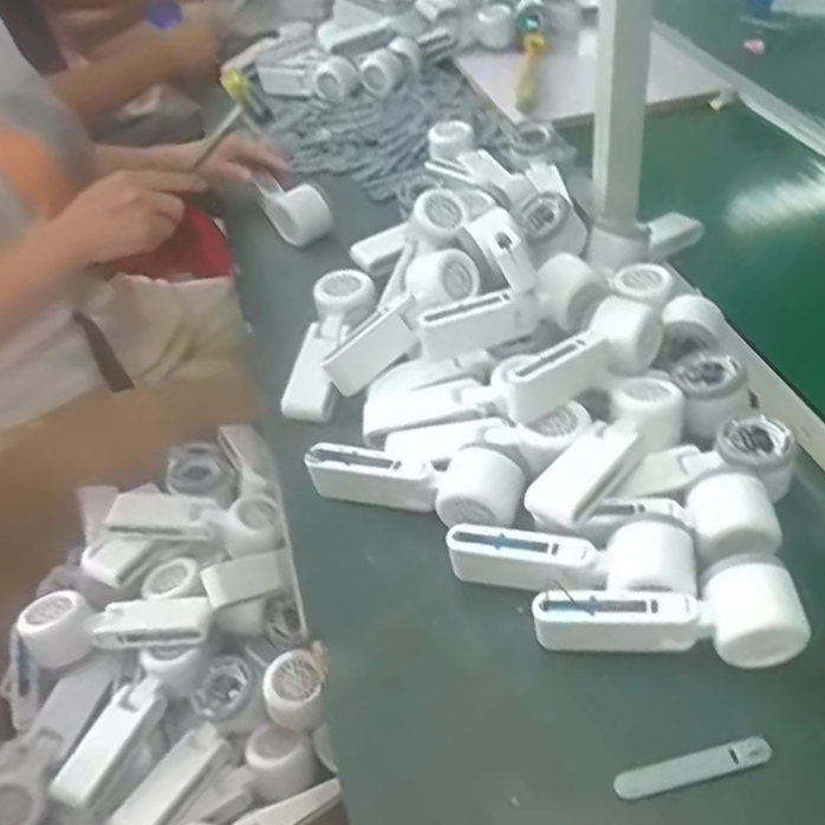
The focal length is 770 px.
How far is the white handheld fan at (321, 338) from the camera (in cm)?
70.5
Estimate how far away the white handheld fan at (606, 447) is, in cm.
57.4
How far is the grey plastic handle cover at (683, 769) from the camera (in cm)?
45.7
